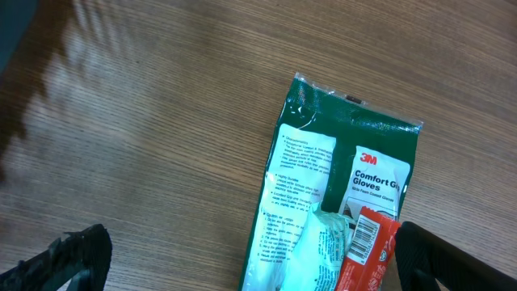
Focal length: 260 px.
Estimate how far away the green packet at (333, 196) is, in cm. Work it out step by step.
True size ≈ 12.8 cm
Edge pixels: (263, 180), (399, 212)
Apparent size = √((399 - 263)² + (212 - 180)²) = 140 px
Distance = focal length · true size / apparent size = 260 · 12.8 / 140 = 23.8 cm
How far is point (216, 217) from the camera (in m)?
0.224
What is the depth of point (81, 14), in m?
0.223
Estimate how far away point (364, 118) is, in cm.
24.1
